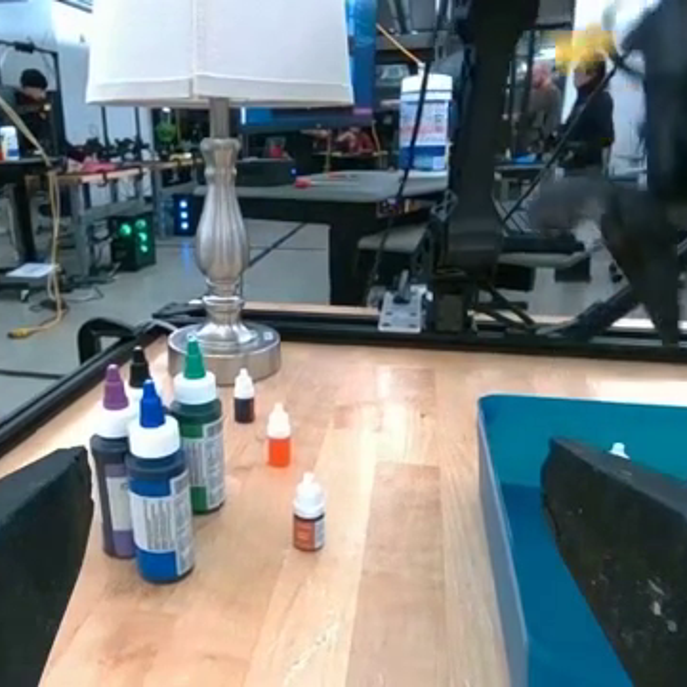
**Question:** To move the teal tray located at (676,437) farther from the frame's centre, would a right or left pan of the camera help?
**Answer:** left

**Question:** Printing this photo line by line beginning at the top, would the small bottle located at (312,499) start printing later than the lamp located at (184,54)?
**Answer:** yes

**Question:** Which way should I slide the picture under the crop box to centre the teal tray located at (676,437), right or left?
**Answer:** left

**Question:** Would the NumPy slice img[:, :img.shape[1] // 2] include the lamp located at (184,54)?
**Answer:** yes

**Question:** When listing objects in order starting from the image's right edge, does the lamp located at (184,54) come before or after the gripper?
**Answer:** after

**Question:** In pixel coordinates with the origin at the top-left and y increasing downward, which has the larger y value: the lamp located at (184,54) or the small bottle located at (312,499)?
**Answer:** the small bottle

